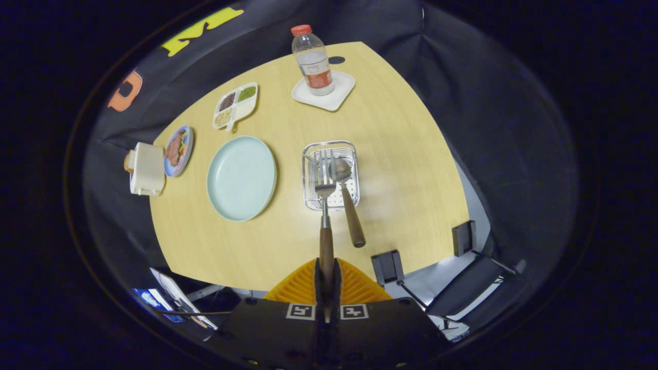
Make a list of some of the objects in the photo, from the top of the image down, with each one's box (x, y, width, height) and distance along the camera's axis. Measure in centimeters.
white divided dish: [292, 70, 63, 42]; 32.6 cm
white divided dish: [212, 82, 47, 49]; 35.1 cm
light blue plate: [207, 136, 70, 85]; 32.9 cm

